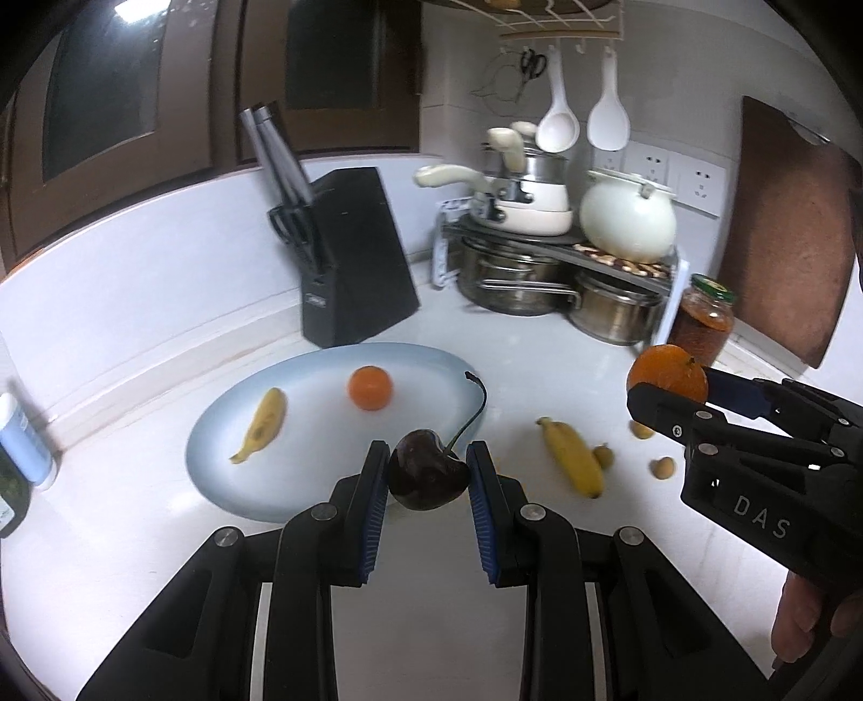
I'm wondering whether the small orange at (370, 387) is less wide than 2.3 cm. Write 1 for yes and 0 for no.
0

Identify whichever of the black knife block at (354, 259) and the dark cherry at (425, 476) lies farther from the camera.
black knife block

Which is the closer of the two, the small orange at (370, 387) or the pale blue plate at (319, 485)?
pale blue plate

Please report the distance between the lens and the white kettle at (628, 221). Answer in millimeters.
368

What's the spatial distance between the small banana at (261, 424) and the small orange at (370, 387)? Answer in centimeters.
11.3

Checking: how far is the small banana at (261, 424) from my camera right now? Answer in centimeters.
28.1

